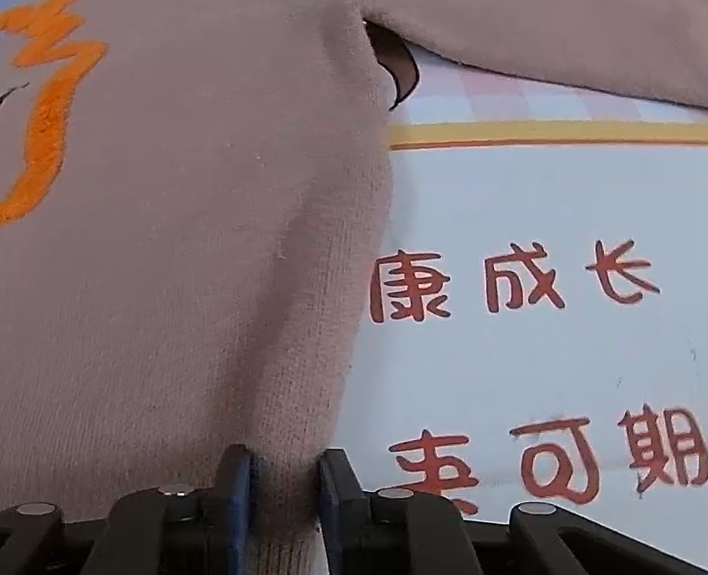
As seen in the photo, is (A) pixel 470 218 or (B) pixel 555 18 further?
(B) pixel 555 18

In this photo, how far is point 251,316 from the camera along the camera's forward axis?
0.19 m

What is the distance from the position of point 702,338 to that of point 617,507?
69 mm

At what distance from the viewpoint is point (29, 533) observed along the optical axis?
0.245 ft

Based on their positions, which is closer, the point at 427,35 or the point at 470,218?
the point at 470,218

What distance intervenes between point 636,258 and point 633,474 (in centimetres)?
8.0

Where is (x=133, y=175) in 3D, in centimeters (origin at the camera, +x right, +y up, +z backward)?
(-8.1, 4.2, -22.8)

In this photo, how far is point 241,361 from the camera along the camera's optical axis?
178 mm

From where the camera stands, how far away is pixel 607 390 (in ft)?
0.61

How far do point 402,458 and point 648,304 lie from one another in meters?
0.10

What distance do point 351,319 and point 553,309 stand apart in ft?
0.22

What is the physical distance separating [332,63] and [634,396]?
0.575ft

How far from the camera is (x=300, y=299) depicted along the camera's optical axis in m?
0.19

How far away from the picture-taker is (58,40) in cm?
28.6

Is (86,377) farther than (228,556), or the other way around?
(86,377)

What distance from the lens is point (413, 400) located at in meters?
0.18

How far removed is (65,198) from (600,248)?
19.4 cm

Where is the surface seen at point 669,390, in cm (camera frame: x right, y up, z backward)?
(10.0, -3.1, -18.6)

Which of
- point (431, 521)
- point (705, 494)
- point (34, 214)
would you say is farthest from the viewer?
point (34, 214)

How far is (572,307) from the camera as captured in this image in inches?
7.99

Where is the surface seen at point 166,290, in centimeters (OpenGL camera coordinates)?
(-5.9, -0.1, -19.8)

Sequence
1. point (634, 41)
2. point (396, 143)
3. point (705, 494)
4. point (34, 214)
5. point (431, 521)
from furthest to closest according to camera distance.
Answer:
point (634, 41)
point (396, 143)
point (34, 214)
point (705, 494)
point (431, 521)

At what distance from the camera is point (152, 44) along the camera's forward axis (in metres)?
0.28
